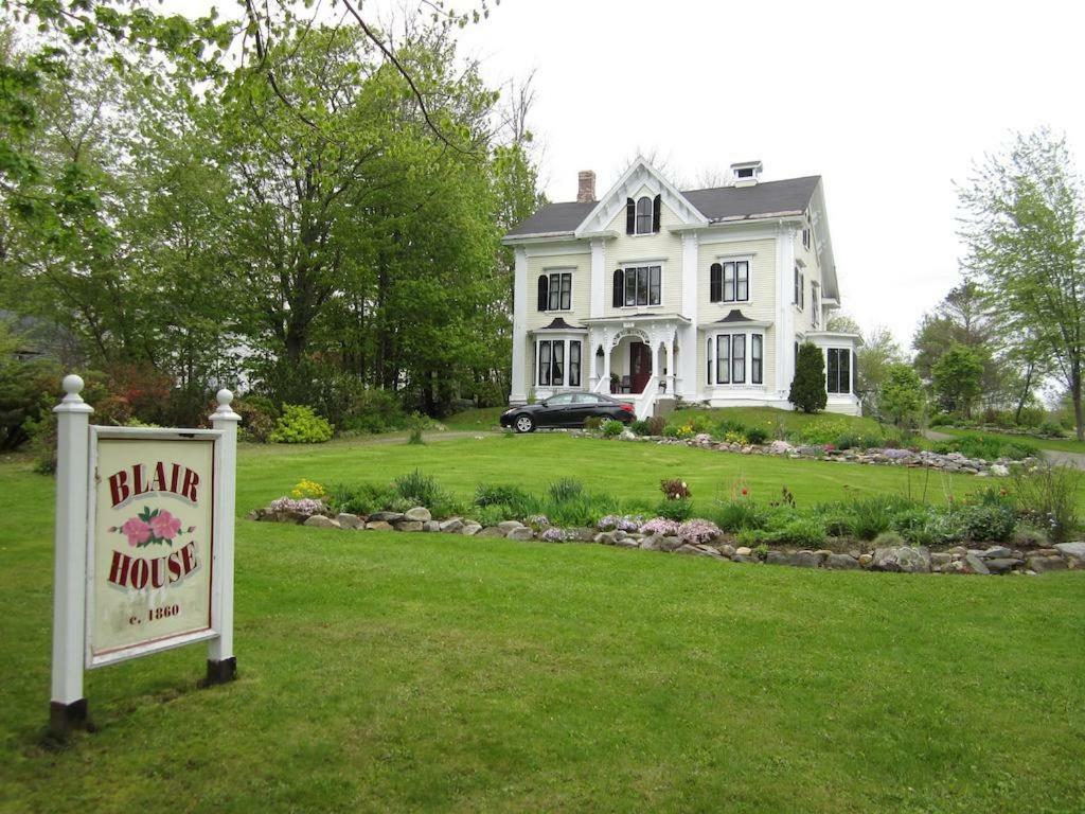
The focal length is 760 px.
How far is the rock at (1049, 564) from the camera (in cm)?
696.5
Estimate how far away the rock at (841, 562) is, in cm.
700.0
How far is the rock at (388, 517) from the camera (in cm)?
850.0
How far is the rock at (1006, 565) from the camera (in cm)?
693.8
